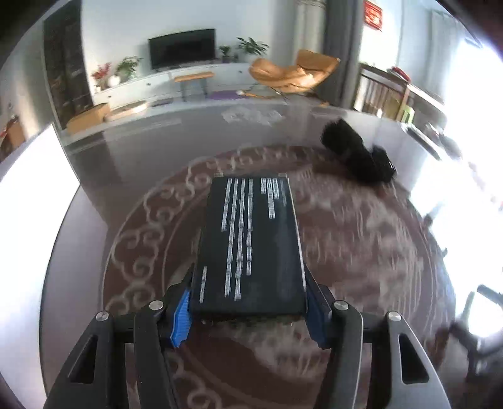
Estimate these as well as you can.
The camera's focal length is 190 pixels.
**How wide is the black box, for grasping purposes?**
~5.6 cm.

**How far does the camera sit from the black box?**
~9.4 cm.

